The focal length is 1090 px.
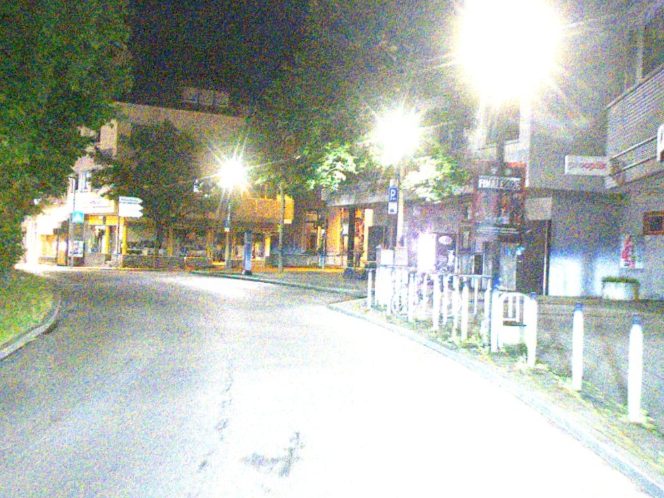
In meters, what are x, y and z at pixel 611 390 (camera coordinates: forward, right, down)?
(11.26, 2.93, 1.41)

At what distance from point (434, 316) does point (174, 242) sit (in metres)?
49.0

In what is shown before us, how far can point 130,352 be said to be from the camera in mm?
15854

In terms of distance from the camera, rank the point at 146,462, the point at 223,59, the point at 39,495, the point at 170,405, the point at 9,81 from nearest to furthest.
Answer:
the point at 39,495
the point at 146,462
the point at 170,405
the point at 9,81
the point at 223,59

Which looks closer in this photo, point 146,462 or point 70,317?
point 146,462

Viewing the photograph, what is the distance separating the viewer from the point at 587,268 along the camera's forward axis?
34.7m

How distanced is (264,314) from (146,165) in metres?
45.4

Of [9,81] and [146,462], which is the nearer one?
[146,462]

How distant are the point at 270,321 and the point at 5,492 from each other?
15.3 metres

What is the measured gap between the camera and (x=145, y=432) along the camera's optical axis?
9.41 m

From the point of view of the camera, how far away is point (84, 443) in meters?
8.74

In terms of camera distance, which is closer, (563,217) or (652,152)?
(652,152)

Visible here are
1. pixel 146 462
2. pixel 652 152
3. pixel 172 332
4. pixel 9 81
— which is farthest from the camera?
pixel 652 152

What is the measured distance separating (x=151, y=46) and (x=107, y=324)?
54252 millimetres

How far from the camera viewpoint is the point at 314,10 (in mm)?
37878

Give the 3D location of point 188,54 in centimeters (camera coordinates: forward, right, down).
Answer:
(7393, -963, -1247)

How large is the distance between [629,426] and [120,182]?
187 ft

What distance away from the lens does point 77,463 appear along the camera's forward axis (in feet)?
26.4

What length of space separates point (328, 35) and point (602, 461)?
29.0 m

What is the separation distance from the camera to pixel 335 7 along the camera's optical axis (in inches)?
1495

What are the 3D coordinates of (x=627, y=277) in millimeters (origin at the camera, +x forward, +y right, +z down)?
(32940, 9059, 818)

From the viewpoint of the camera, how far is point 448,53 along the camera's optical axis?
3362cm

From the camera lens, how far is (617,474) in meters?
7.59
